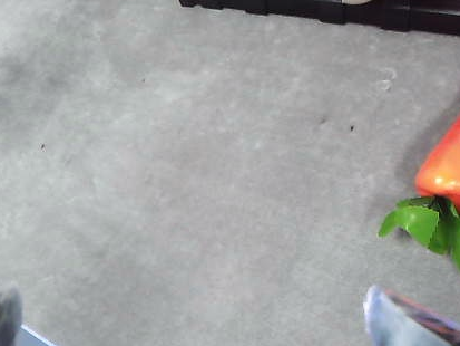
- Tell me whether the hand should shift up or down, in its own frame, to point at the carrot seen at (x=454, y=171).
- Down.
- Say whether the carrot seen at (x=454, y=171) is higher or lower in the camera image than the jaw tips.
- Higher.
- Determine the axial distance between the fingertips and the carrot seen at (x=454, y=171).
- 18.4 cm.
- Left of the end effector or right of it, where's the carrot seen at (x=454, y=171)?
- Right.
